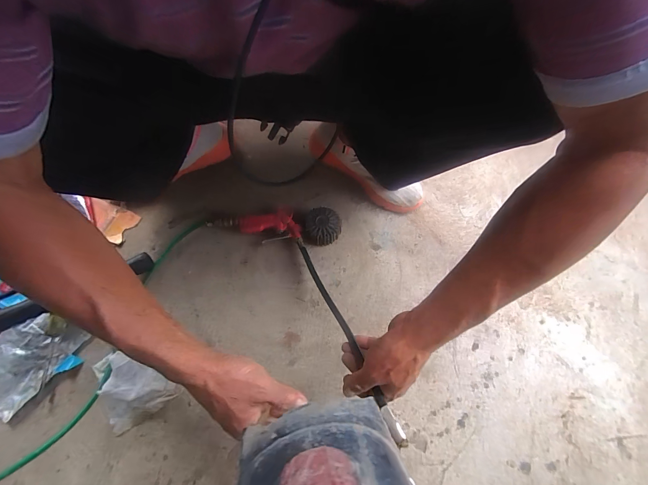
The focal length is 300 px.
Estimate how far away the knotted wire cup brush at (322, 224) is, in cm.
57.7
